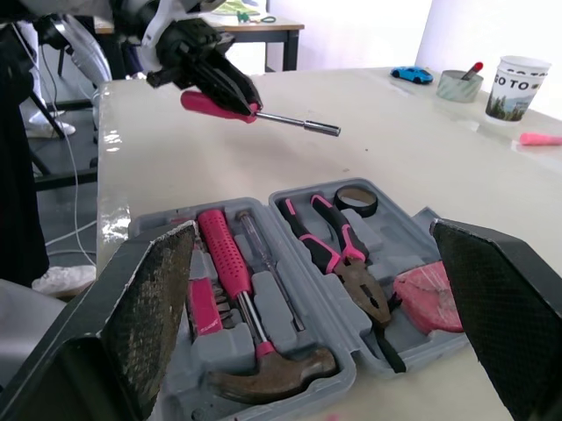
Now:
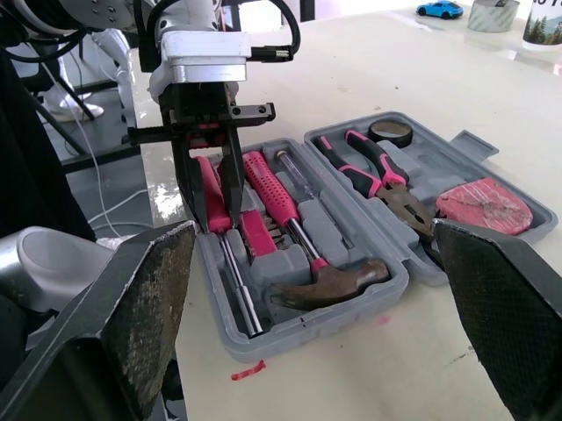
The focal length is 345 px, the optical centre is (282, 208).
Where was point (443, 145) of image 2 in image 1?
[406, 219]
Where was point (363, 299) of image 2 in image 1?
[304, 398]
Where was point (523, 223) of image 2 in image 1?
hidden
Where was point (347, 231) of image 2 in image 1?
[299, 310]
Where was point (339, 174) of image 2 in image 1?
[298, 243]
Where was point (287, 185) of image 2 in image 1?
[244, 251]
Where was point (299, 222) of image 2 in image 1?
[251, 296]
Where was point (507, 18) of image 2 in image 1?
[472, 91]
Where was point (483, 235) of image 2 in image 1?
on the gripper
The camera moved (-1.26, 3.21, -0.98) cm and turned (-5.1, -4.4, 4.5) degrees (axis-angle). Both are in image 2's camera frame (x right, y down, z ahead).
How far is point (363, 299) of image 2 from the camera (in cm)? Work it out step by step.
Same point in image 1: (304, 398)
Lens distortion: small
With the camera's turn undone = (304, 398) rotated by (5.1, 4.4, -4.5) degrees = (342, 358)
Shift in y = 358 − 299 = 59 px
Pixels from centre = 358 − 208 = 150 px
Depth = (focal length × move down − pixels from centre × move ahead) / shift = (345 × 3.21 − 150 × (-0.98)) / 59 = (1107.45 − (-147)) / 59 = 1254.45 / 59 = 21.3 cm
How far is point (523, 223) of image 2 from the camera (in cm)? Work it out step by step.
Same point in image 1: hidden, so can't triangulate
Estimated depth ≈ 24.2 cm
